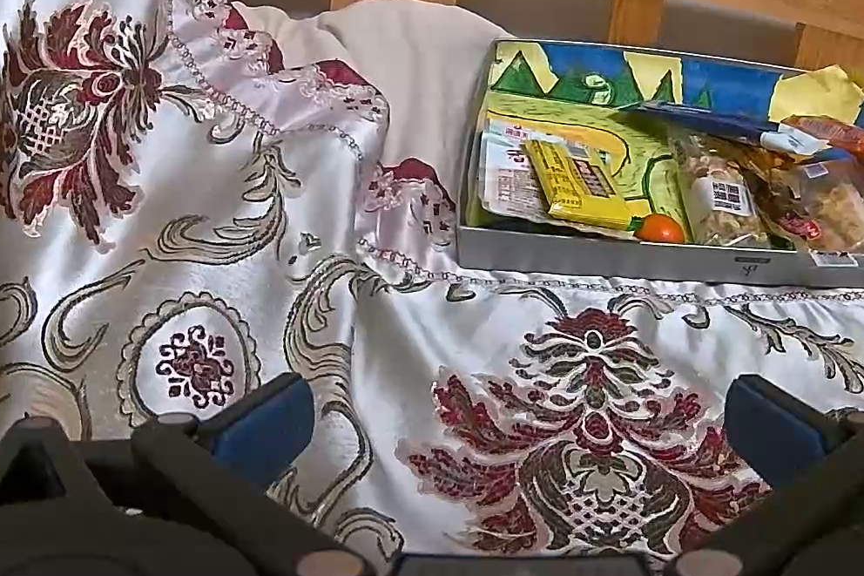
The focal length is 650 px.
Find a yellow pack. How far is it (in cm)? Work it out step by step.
Position in the image: (581, 194)
Edge pixels: (534, 170), (631, 215)
Apparent span = √((631 - 534)² + (215 - 170)²) = 107 px
Physical span ≈ 6.9 cm
Distance from the camera = focal length × physical span / apparent span = 650 × 6.9 / 107 = 41.9 cm
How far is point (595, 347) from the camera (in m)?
0.324
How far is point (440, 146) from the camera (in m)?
0.452
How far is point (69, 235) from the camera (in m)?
0.259
